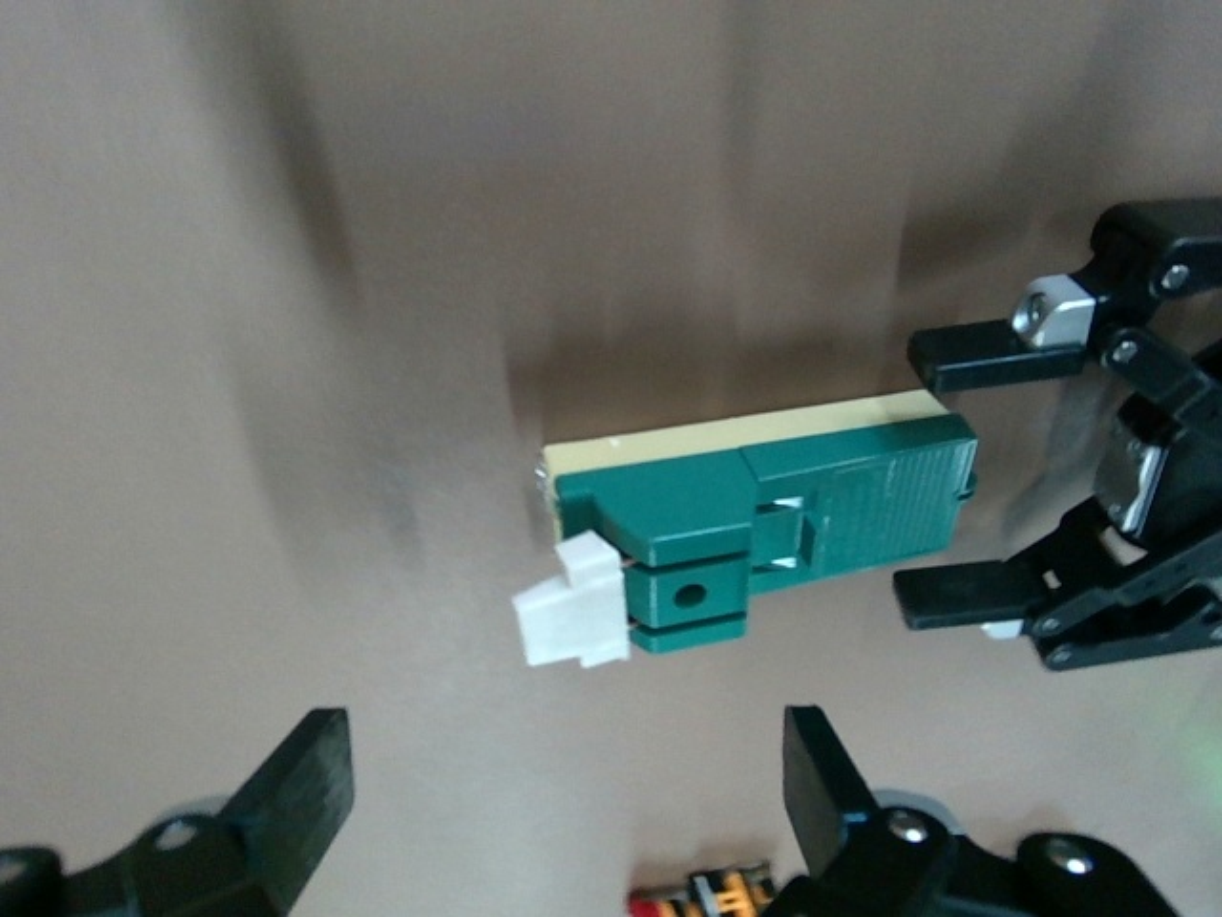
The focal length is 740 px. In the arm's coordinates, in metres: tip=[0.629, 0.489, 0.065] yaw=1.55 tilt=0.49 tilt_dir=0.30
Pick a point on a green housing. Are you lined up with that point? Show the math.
Green housing: at (711, 530)
Spot straight below the gripper: (554, 643)
Gap right in the image ≈ 0.040 m
Gap up in the image ≈ 0.028 m
Image right, in the arm's axes = (cos(yaw), sin(yaw)) = (cos(1.55), sin(1.55)) = (0.021, 1.000)
Image up, in the arm's axes = (-sin(yaw), cos(yaw)) = (-1.000, 0.021)
Move = gap right * image right + gap up * image up = 0.040 * (0.021, 1.000) + 0.028 * (-1.000, 0.021) = (-0.027, 0.041) m
New position = tip + move = (0.629, 0.489) + (-0.027, 0.041) = (0.602, 0.530) m
Length of the move = sqrt((-0.027)^2 + 0.041^2) = 0.049 m
Lined up (within 0.02 m)? 0.049 >= 0.02, so no
